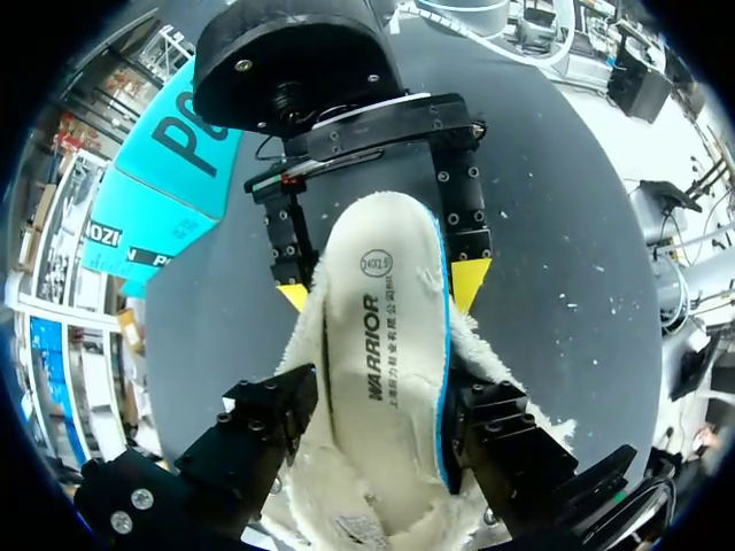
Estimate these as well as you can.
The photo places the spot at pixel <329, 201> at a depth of 18.3 centimeters.
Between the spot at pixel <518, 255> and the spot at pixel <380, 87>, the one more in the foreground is the spot at pixel <380, 87>.
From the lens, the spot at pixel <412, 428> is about 8.9 centimeters away.
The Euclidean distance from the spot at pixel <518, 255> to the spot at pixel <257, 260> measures 20.2 centimeters.
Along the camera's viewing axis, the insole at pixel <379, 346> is 10.6 centimeters out.
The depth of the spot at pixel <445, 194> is 10.2 centimeters.
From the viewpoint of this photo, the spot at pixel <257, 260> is 19.3 centimeters away.
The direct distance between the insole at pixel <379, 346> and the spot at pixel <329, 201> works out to 12.6 centimeters.
